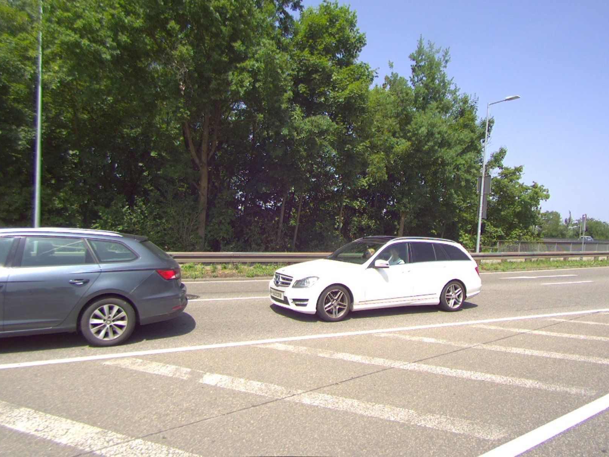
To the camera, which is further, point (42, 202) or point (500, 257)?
point (500, 257)

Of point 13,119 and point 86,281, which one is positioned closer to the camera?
point 86,281

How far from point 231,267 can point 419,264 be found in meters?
6.79

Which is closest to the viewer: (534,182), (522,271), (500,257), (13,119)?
(13,119)

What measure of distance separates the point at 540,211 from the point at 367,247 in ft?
93.5

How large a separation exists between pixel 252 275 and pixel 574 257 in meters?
19.9

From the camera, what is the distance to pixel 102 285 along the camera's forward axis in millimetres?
4571

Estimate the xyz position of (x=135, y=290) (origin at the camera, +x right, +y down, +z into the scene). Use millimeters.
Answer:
(-2178, 764, 4751)

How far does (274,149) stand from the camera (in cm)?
1294

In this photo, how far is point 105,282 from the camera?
4624mm

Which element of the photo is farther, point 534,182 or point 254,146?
point 534,182

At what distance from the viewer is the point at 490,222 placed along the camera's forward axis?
84.7 ft

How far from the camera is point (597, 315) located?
7288mm

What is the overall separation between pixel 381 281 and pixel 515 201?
22.6 metres

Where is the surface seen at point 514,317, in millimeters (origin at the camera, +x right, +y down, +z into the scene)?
(3826, 1558, 6992)

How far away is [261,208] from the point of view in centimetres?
1854

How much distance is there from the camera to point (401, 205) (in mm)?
19489

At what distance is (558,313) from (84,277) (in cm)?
819

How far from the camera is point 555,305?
8.31 meters

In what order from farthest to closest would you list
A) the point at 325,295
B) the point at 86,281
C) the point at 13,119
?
the point at 13,119 > the point at 325,295 > the point at 86,281

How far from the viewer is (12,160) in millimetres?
13629

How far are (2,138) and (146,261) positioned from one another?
40.5ft

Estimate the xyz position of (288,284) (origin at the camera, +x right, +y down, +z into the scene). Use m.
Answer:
(-0.28, 0.93, 6.49)
